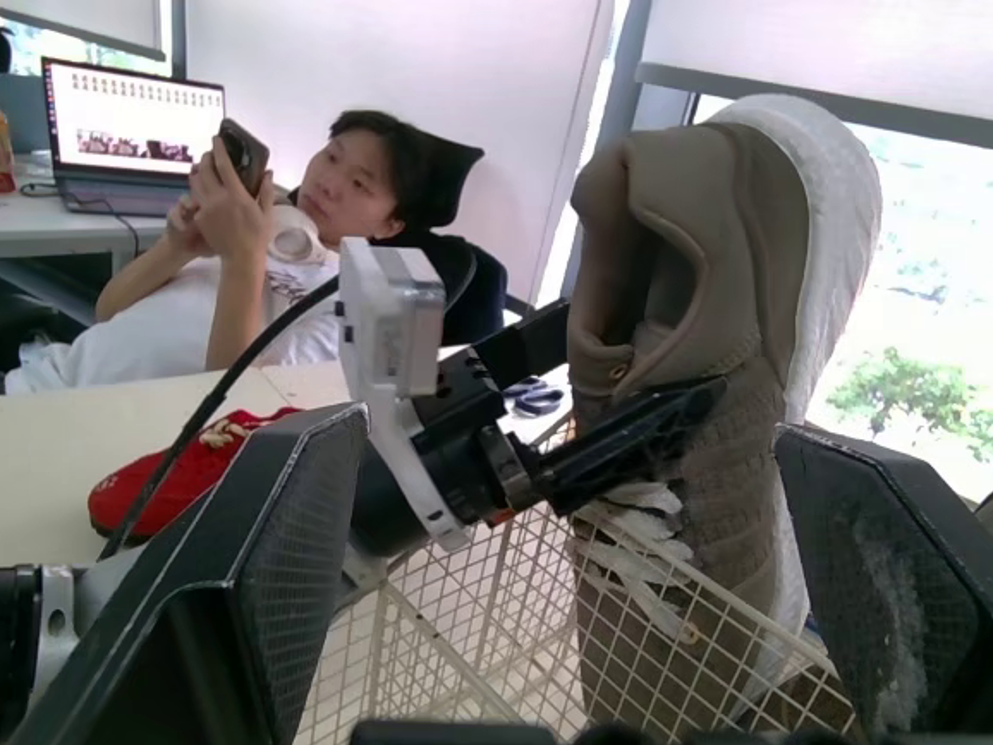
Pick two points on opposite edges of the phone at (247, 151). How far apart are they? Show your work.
Actual size ≈ 8.3 cm
Endpoints: (231, 119), (262, 180)
Size in pixels = √((262 - 231)² + (180 - 119)²) = 68 px
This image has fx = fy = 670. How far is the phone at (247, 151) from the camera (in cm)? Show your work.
Distance = focal length × actual size / size in pixels = 670 × 8.3 / 68 = 81.8 cm
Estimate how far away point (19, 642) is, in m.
0.21
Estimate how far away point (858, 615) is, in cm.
7.6
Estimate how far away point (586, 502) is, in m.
0.23
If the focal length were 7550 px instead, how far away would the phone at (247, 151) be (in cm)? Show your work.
Distance = focal length × actual size / size in pixels = 7550 × 8.3 / 68 = 921.5 cm
